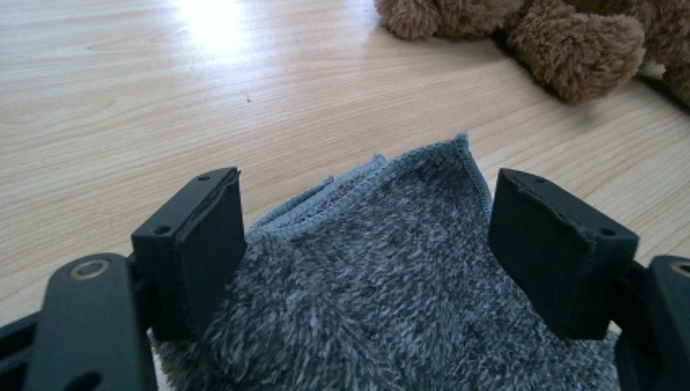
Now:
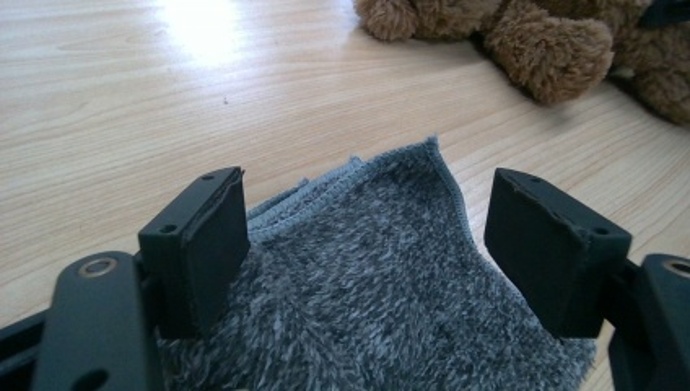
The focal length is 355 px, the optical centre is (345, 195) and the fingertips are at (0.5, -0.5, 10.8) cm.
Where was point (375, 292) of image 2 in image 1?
[405, 290]
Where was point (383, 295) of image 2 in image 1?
[413, 293]
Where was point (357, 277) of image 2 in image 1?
[386, 275]
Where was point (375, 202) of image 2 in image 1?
[402, 200]
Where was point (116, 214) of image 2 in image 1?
[144, 210]
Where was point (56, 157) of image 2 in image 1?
[87, 154]
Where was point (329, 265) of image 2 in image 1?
[357, 263]
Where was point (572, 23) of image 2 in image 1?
[601, 19]
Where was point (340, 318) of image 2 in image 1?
[371, 316]
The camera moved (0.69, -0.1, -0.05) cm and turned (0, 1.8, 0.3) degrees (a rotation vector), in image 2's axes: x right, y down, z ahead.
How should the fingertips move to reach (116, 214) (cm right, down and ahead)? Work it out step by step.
In image 1: (144, 210)
Lens distortion: small, but there's too little parallax to triangulate reliably
Estimated depth ≈ 16.3 cm
Right of the camera = (x − centre x) × depth / focal length = (116 − 345) × 16.3 / 355 = -10.5 cm
Down from the camera = (y − centre y) × depth / focal length = (214 − 195) × 16.3 / 355 = 0.9 cm
Offset = (right, down, depth) − fingertips = (-10.5, 0.9, 16.3) − (0.5, -0.5, 10.8) = (-11.0, 1.4, 5.5) cm
Between the fingers? no
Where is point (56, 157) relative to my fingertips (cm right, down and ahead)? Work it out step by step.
In image 1: (87, 154)
Lens distortion: small, but there's too little parallax to triangulate reliably
Estimated depth ≈ 17.7 cm
Right of the camera ≈ -14.6 cm
Down from the camera ≈ -2.0 cm
Offset = (right, down, depth) − fingertips = (-14.6, -2.0, 17.7) − (0.5, -0.5, 10.8) = (-15.1, -1.5, 6.9) cm
Between the fingers? no
